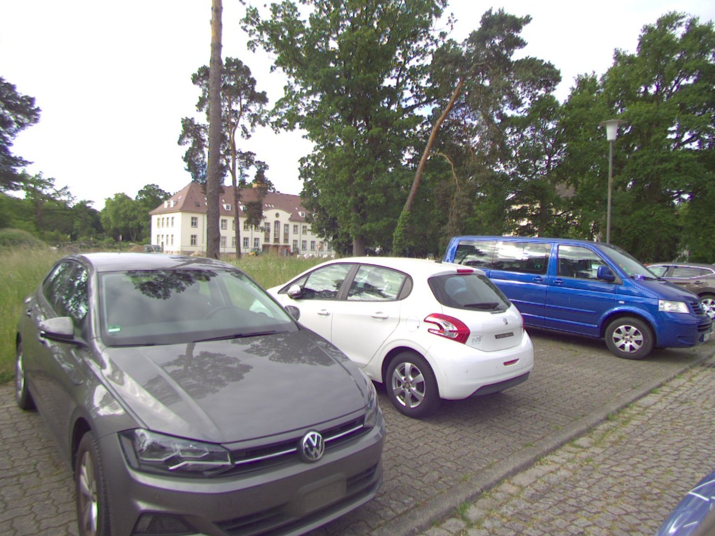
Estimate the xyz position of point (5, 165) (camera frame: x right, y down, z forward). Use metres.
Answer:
(-29.66, -8.34, 37.54)

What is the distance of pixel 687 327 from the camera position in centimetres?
765

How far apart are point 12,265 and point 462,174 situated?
34819 mm

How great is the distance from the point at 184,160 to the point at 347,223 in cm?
1919

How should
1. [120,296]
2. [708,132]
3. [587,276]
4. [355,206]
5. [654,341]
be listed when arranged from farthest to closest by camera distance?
[708,132], [355,206], [587,276], [654,341], [120,296]

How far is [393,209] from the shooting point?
4032 cm

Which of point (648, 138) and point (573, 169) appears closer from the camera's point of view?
point (573, 169)

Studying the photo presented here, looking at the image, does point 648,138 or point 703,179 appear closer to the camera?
point 703,179

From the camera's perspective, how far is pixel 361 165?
1746 inches

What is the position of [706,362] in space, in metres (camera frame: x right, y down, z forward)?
(5.80, 1.51, 8.28)

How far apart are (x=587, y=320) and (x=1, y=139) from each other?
4628cm

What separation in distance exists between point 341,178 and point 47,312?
128 ft

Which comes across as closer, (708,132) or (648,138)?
(708,132)

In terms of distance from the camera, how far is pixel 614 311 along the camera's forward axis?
8.20 m

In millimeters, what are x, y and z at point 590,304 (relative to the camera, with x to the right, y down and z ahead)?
(4024, 606, 8474)

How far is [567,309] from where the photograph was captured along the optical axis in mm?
8740

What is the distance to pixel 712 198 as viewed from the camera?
48.5m

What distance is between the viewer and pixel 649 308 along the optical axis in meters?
7.85

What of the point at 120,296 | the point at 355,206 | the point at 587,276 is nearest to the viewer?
the point at 120,296

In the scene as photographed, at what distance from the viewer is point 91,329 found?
11.8 ft

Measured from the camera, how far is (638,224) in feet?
162

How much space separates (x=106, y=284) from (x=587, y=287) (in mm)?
7912

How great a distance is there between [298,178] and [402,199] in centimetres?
2923
